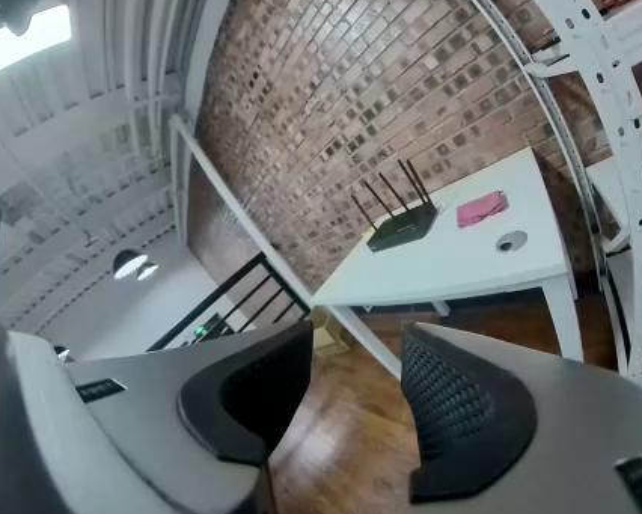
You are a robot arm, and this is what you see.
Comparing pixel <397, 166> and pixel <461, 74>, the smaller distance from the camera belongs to pixel <461, 74>.
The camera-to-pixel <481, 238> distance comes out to 453 millimetres.
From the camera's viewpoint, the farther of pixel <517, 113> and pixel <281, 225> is pixel <281, 225>.
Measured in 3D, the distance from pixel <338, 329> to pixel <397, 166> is 1386 millimetres.
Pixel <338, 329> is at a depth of 1889 millimetres.
